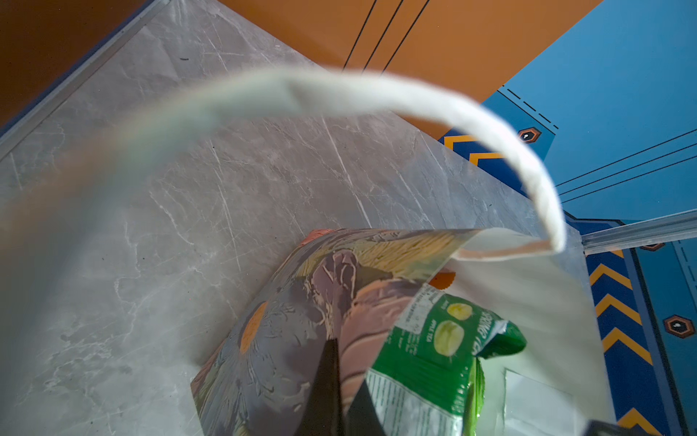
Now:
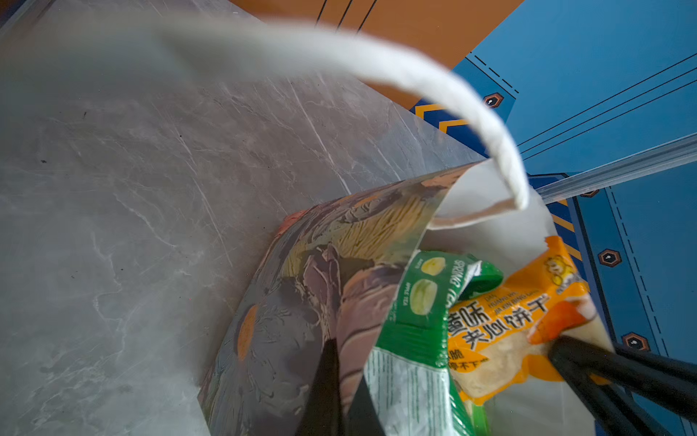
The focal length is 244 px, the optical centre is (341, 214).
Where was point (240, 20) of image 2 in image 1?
[281, 52]
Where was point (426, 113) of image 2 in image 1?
[456, 144]
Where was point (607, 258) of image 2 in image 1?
[675, 327]
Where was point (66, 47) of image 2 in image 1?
[135, 69]
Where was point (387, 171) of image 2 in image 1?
[407, 197]
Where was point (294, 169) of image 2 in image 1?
[312, 186]
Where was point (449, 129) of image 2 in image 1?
[480, 161]
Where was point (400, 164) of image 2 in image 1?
[422, 192]
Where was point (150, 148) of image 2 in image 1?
[186, 156]
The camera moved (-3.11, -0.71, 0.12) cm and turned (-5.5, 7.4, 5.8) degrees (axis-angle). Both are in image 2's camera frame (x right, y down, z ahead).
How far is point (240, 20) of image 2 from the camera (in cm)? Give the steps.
Same point in image 1: (281, 52)
Lens distortion: small, but non-square pixels can throw off triangulation
Depth by eye ≈ 42.3 cm
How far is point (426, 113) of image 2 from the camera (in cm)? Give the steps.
Same point in image 1: (456, 144)
Lens distortion: small, but non-square pixels can throw off triangulation
Depth by eye ≈ 62.3 cm
